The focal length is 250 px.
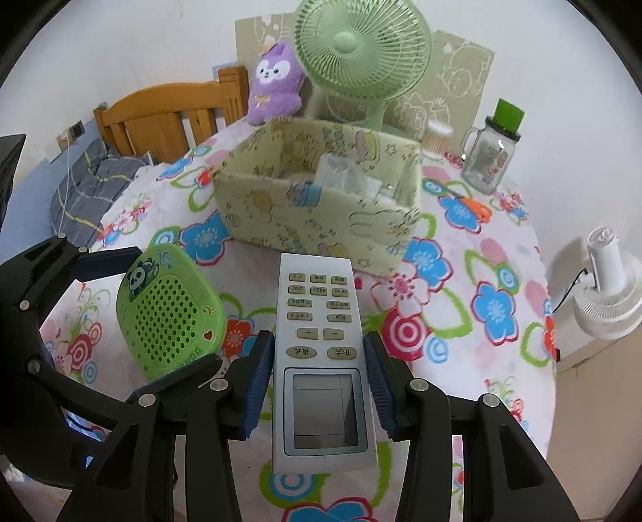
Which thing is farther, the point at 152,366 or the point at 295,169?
the point at 295,169

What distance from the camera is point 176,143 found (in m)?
0.715

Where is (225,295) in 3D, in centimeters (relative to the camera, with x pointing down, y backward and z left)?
(2.2, -24.9, 9.9)

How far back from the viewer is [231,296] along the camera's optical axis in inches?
9.77

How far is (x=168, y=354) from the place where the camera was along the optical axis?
11.8 cm

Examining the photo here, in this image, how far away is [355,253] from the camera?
0.239 metres

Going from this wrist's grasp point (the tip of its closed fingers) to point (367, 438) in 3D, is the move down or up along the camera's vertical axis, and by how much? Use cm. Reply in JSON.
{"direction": "down", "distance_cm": 3.6}

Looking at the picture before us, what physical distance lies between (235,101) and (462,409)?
735 mm

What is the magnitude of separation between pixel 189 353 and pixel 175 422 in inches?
2.44

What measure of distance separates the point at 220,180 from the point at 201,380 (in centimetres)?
17.6

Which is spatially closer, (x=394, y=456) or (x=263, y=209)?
(x=394, y=456)

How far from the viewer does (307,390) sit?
0.333 ft

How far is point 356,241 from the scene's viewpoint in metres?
0.224

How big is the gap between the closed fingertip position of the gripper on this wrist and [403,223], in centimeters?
12.2

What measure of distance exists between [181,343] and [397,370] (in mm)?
113

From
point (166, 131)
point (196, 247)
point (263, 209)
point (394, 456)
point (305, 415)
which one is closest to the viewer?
point (305, 415)

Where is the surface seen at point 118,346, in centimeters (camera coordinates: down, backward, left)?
(8.1, -20.4, 22.9)

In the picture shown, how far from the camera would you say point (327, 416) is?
95 millimetres

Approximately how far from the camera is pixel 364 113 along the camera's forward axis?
49.0 cm

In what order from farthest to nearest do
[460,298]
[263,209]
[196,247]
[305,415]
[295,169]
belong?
[295,169] > [196,247] > [460,298] > [263,209] > [305,415]

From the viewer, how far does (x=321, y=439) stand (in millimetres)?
88

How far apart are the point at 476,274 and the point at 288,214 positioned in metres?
0.243

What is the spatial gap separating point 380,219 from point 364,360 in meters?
0.124

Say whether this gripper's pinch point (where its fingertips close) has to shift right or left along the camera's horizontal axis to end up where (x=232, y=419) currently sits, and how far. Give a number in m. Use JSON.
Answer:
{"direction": "left", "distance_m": 0.029}

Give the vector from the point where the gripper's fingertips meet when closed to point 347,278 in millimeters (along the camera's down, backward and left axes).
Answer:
(-34, -16, -15)

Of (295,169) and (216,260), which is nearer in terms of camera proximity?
(216,260)

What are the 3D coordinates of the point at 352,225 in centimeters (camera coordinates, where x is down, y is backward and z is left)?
(-4.3, -20.9, -2.9)
